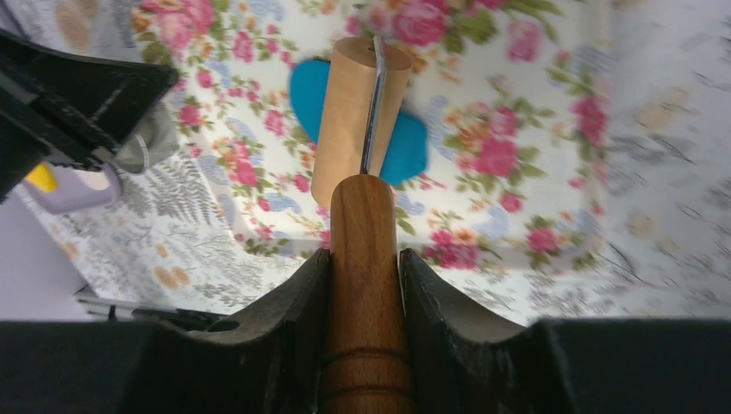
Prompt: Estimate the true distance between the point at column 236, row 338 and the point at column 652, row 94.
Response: Roughly 8.1 inches

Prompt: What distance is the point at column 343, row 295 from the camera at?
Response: Roughly 4.6 inches

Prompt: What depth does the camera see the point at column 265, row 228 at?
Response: Roughly 13.7 inches

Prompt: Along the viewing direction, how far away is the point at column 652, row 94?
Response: Roughly 6.8 inches

